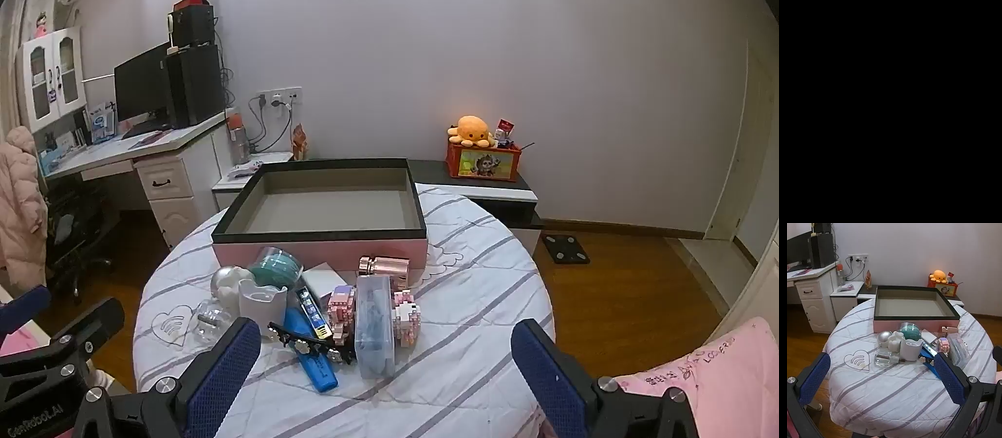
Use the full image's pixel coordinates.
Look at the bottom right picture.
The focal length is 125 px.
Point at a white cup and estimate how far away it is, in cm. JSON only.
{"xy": [911, 348], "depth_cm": 27.4}
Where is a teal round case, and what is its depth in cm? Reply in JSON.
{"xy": [909, 334], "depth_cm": 31.5}
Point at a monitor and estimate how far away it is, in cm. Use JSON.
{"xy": [797, 250], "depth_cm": 113.4}
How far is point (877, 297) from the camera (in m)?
0.468
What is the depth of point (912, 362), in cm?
28.4
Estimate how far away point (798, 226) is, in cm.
106.4
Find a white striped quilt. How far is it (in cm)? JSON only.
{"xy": [884, 390], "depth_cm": 22.5}
